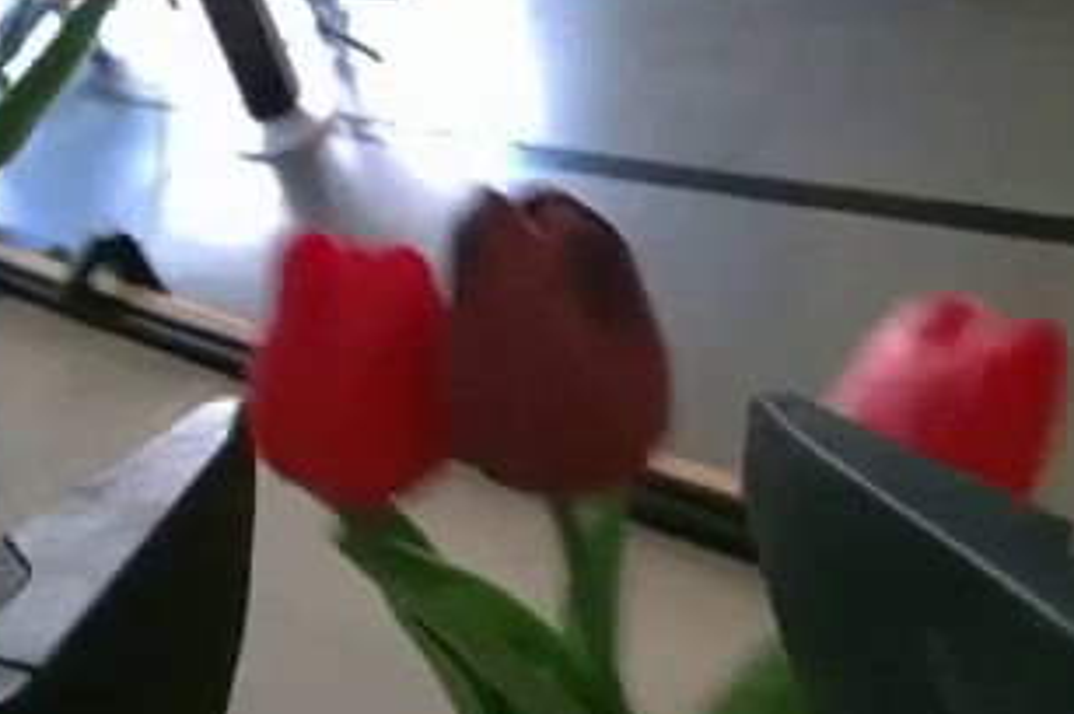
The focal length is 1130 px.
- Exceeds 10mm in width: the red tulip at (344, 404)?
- Yes
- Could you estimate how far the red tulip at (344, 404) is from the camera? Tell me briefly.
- It's roughly 153mm from the lens.
